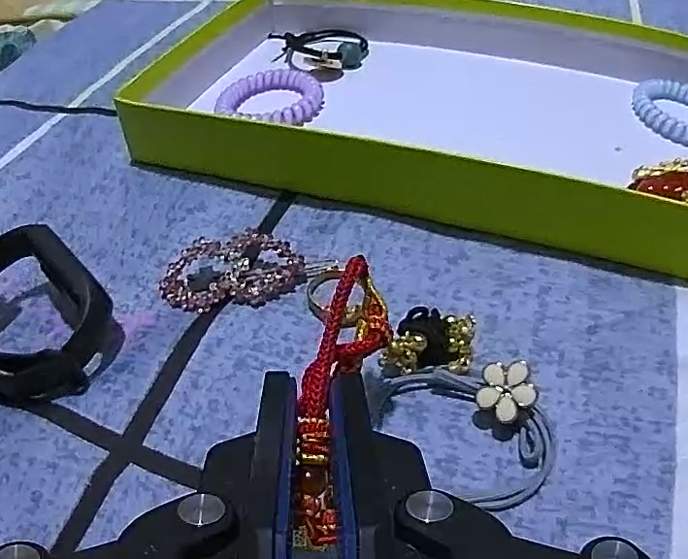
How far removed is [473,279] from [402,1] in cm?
19.3

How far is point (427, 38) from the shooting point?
319mm

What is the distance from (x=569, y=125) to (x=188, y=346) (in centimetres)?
19.5

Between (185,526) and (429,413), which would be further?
(429,413)

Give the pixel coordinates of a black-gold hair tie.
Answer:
(428, 337)

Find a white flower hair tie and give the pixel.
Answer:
[507,386]

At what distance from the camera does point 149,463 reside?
15.6 cm

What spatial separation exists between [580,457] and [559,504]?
0.016 meters

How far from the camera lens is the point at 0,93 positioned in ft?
1.081

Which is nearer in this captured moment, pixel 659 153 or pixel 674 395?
pixel 674 395

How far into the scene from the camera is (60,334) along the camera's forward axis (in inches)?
7.53

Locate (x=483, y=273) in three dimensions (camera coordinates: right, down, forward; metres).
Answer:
(0.048, -0.002, 0.202)

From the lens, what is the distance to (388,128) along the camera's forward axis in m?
0.263

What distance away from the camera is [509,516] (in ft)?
0.466

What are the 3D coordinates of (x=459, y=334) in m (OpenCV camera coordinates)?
(0.034, 0.016, 0.174)

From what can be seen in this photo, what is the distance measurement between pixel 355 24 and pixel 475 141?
4.99 inches

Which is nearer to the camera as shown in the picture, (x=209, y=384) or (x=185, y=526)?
(x=185, y=526)

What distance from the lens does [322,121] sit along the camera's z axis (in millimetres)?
271

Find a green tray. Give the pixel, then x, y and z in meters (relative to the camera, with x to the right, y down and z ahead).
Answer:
[408,171], at (0.023, -0.038, 0.206)

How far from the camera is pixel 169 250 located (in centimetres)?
21.9

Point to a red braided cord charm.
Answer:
[331,355]
